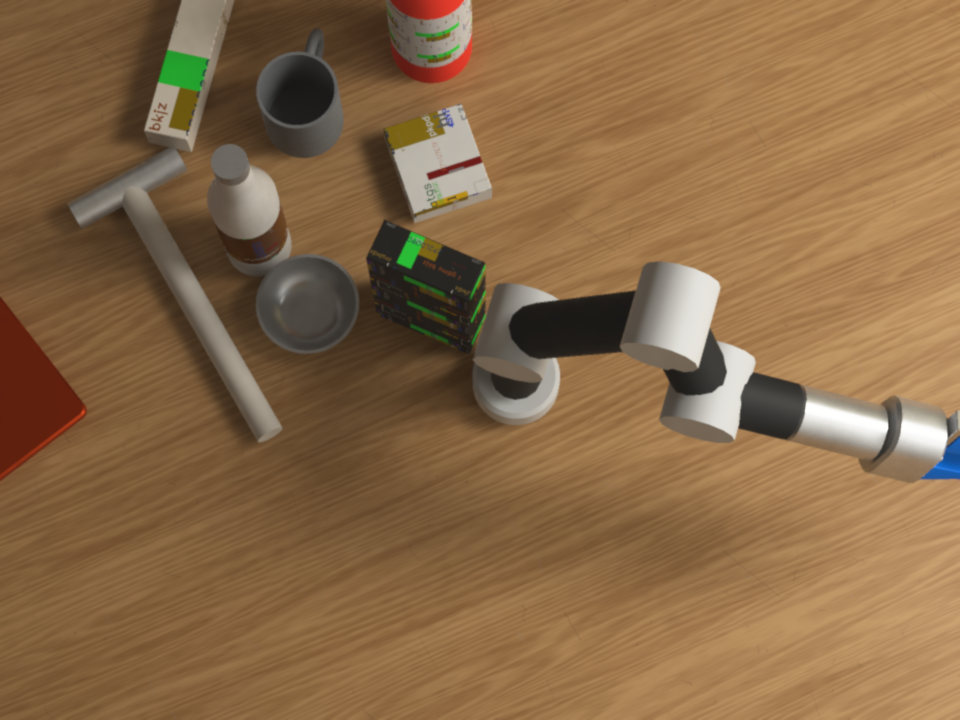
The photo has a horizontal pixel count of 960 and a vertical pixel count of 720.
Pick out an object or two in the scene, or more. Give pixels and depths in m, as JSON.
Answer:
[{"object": "box", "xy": [427, 286], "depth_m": 1.768}]

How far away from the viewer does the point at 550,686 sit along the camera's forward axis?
186.0 centimetres

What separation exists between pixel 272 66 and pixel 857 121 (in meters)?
0.542

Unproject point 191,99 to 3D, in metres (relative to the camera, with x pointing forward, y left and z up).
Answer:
(1.956, 0.264, 0.238)

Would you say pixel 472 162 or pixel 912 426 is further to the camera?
pixel 472 162

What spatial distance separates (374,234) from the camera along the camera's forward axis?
6.431ft

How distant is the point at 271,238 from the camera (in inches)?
73.44

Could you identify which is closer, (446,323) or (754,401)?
(754,401)

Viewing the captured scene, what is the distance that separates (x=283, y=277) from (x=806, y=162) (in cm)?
49.3

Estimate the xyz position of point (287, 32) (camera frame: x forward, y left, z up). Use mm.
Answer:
(2008, 181, 308)

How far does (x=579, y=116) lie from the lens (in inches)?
78.24

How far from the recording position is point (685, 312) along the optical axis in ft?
5.087

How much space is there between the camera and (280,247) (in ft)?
6.257

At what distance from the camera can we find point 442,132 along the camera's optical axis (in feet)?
6.405

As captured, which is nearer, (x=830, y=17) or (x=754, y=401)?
(x=754, y=401)

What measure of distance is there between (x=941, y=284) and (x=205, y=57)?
70.5 centimetres

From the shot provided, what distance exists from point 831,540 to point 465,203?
1.472ft

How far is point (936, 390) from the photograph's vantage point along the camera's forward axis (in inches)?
75.71
